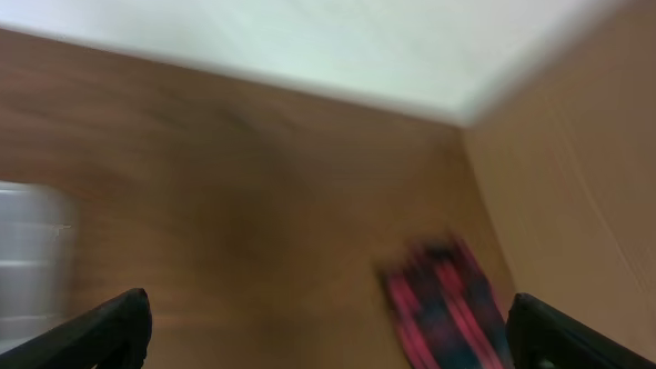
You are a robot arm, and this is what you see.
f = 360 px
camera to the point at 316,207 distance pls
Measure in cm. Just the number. 50.0
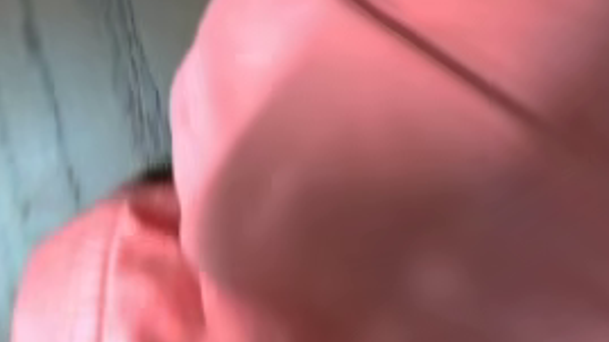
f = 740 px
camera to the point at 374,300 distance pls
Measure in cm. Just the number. 13.9
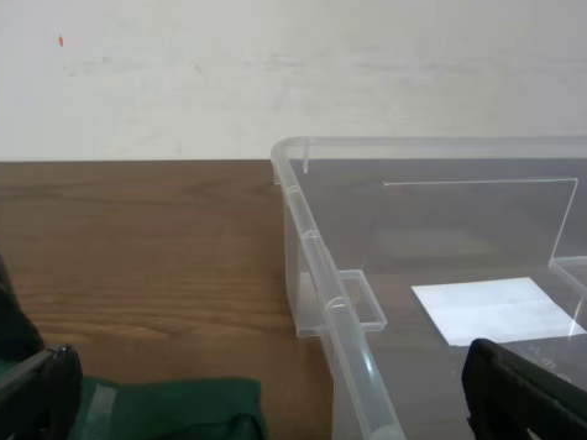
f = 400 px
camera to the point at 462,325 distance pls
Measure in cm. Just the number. 34.5
